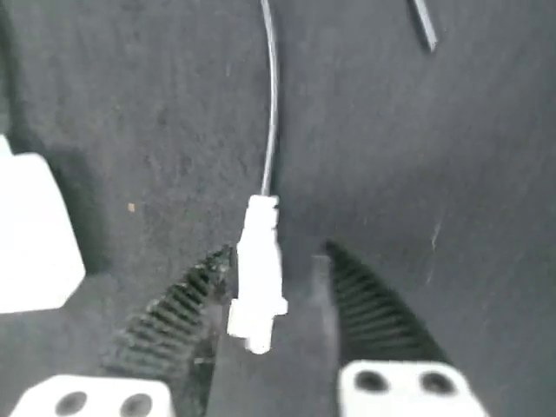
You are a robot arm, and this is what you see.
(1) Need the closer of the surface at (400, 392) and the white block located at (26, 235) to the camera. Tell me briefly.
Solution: The surface at (400, 392) is the nearer one.
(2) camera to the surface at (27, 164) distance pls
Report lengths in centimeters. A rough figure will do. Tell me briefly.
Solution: I'd say 13 cm.
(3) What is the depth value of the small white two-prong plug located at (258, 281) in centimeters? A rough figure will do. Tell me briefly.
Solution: About 13 cm.
